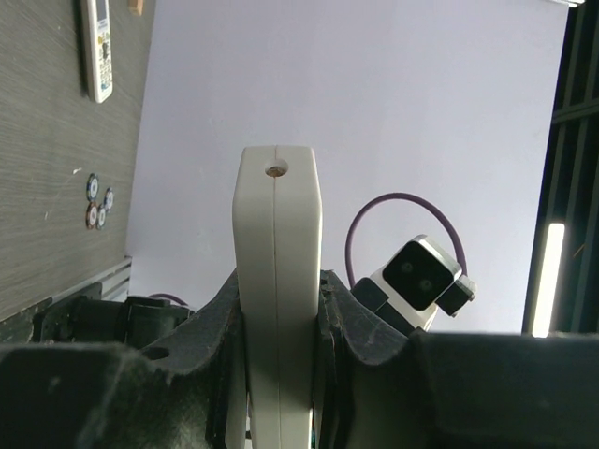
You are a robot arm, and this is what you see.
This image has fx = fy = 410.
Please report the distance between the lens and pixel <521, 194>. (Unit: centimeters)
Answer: 96.4
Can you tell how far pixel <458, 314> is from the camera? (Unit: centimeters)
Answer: 96.0
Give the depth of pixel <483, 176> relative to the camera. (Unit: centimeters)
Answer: 94.5
